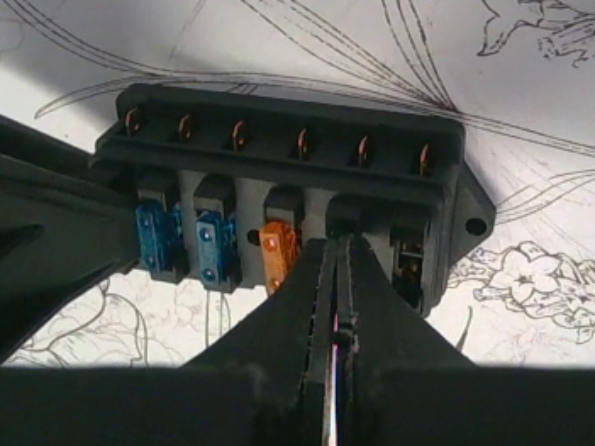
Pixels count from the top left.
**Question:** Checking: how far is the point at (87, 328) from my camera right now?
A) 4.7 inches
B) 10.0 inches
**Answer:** B

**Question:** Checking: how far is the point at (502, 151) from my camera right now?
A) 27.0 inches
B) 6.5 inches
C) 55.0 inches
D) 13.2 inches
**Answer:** B

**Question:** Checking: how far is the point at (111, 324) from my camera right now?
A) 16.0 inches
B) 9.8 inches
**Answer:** B

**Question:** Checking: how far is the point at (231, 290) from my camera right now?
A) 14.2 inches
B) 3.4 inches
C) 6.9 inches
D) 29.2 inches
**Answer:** C

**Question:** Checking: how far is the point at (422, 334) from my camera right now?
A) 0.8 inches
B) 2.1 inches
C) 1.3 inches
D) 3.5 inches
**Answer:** D

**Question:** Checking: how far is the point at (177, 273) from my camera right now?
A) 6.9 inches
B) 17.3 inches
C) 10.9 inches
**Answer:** A

